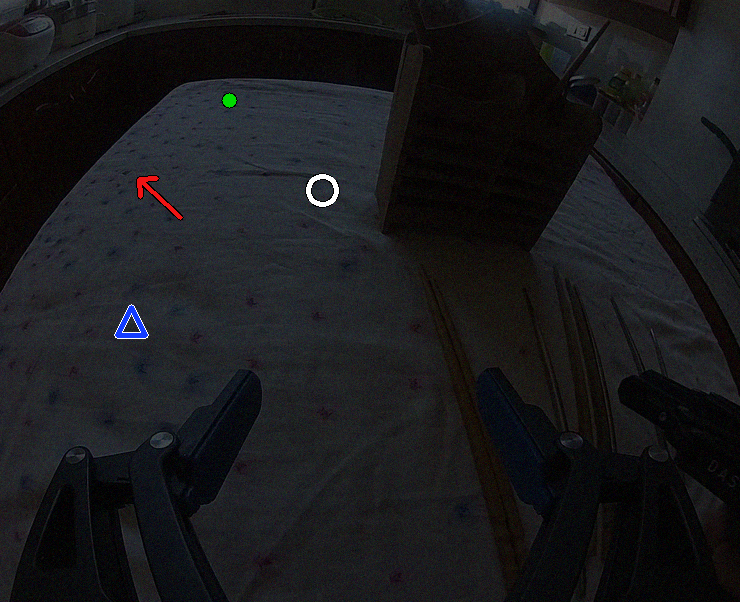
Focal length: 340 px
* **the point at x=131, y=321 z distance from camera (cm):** 15.8
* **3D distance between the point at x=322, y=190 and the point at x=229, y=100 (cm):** 26.0
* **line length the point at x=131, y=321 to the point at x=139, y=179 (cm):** 16.1
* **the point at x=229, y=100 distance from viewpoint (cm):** 37.2
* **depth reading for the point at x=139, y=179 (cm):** 23.7
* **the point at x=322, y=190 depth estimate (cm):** 26.7
